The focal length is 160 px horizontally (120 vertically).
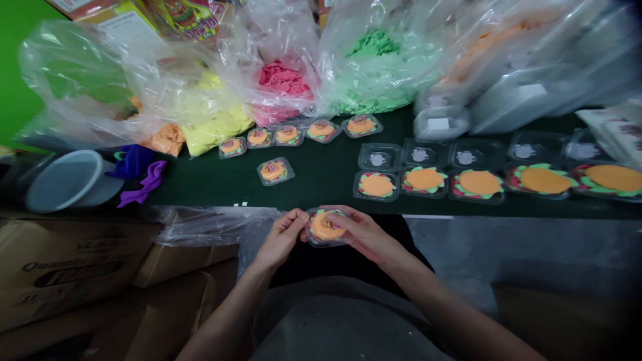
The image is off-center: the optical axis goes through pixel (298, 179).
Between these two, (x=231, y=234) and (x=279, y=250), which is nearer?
(x=279, y=250)

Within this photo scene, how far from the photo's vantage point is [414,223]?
0.952m

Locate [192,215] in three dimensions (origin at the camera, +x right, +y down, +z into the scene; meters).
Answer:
(-0.479, 0.214, 0.703)

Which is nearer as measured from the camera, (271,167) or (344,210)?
(344,210)

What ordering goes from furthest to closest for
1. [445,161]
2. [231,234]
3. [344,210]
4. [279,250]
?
[231,234], [445,161], [344,210], [279,250]

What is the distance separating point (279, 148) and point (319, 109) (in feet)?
0.570

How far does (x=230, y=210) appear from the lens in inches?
32.52

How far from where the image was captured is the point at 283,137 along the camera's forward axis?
1.371 ft

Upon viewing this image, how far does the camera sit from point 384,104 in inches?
16.04

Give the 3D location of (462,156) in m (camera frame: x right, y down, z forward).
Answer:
(0.363, -0.067, 0.344)

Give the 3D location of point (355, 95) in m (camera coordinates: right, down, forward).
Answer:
(0.151, -0.294, 0.410)

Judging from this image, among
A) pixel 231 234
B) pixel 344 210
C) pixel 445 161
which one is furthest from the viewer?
pixel 231 234

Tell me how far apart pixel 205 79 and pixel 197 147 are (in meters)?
0.344

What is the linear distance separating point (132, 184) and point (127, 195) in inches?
1.82

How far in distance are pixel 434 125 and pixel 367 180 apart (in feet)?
0.733

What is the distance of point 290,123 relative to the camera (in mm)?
435

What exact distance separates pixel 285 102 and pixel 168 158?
1.547 ft

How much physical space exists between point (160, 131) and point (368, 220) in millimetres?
693

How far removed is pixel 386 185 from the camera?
0.326 m

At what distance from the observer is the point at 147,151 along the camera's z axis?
1.734ft

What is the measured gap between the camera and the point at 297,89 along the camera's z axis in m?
0.451

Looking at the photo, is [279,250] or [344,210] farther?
[344,210]

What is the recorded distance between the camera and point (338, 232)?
26.1 cm
